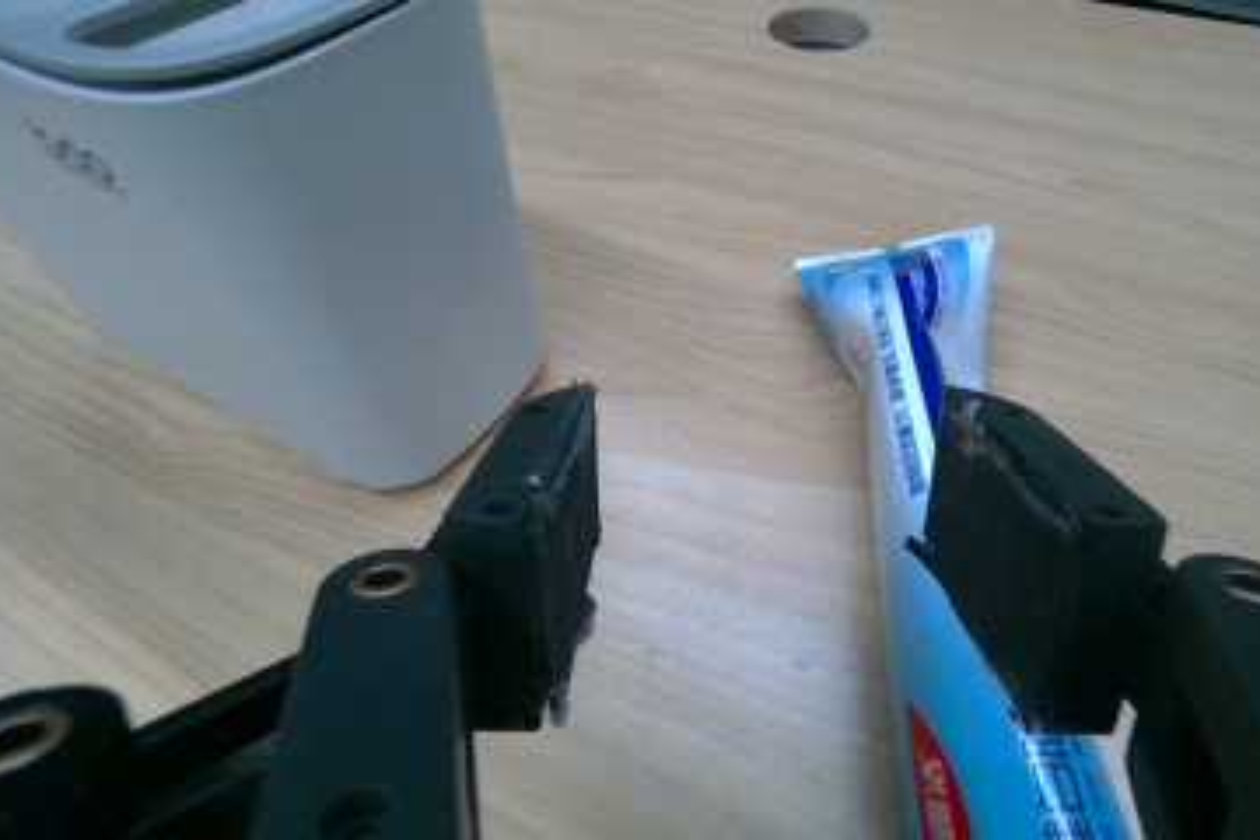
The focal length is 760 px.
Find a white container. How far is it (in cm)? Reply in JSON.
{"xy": [236, 159], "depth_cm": 11.9}
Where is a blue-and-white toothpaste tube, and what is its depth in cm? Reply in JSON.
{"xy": [999, 782], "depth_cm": 12.3}
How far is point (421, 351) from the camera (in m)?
0.17
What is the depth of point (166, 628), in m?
0.18
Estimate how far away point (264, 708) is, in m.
0.06
